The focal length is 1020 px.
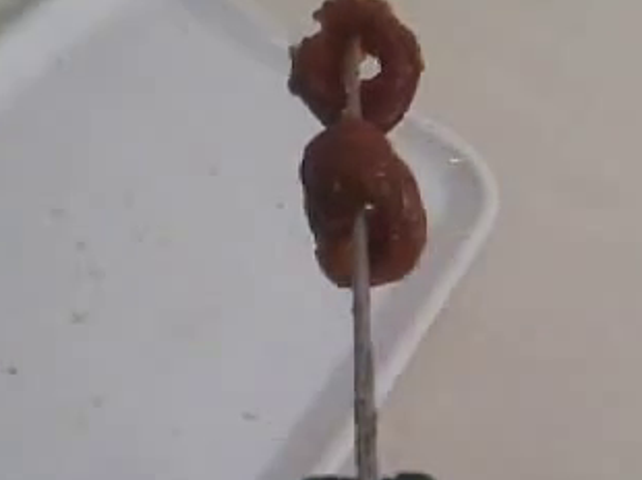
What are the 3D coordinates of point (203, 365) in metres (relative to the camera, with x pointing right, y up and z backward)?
(-0.039, -0.042, -0.343)

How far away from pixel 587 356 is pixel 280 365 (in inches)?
4.83

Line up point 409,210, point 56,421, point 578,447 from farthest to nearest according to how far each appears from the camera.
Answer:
point 578,447, point 56,421, point 409,210

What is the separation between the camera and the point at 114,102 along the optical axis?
393mm

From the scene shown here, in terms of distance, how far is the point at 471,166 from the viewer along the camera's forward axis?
0.42m

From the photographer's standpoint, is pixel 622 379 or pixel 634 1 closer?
pixel 622 379

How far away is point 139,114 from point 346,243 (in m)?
0.27

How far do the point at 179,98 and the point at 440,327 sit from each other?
0.443 ft

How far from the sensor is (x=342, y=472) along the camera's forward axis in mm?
333

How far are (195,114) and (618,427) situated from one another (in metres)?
0.20

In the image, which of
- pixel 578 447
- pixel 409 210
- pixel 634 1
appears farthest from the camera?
pixel 634 1

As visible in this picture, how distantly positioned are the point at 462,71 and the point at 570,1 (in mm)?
86

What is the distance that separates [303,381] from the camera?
13.76 inches

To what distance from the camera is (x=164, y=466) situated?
0.32 metres

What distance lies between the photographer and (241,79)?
1.363 feet

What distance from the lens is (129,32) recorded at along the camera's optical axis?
0.41m

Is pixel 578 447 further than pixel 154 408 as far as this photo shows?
Yes

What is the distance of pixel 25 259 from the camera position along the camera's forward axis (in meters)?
0.35

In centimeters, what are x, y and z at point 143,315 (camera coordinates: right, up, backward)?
(-6.0, -2.6, -34.7)

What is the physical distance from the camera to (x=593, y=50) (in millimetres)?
485

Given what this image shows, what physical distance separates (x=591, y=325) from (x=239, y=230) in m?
0.14

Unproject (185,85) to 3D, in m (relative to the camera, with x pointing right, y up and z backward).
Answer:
(-0.053, 0.061, -0.406)

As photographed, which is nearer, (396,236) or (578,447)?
(396,236)
